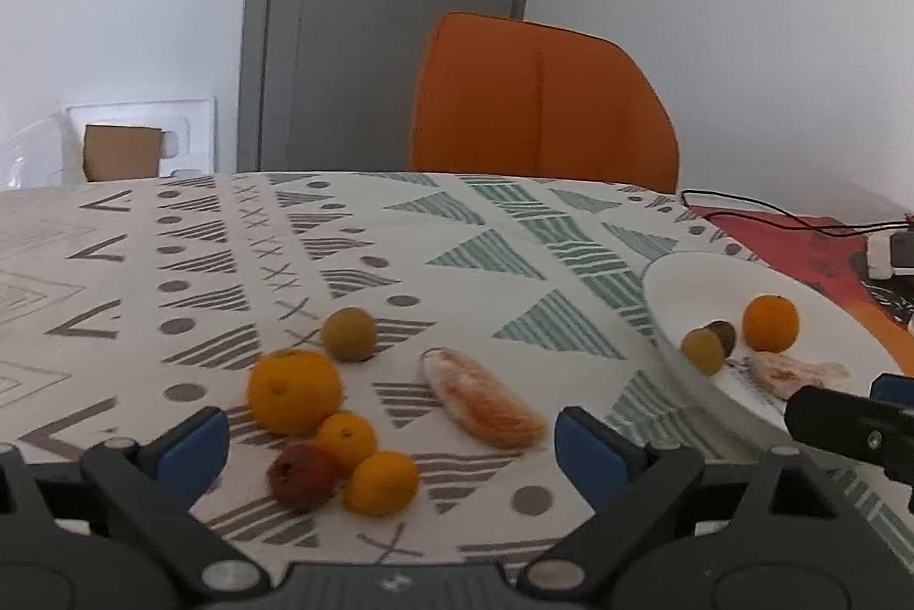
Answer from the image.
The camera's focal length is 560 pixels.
Input: Tell me the width of the green-brown fruit at [348, 331] in the real world. Answer in millimeters.
Output: ~26 mm
Input: What is the depth value of the green-brown fruit at [348, 331] (millimeters)?
Output: ~263 mm
Input: Which has the larger depth value, the dark red fruit at [303, 479] or the white plate at [691, 290]?
Output: The white plate
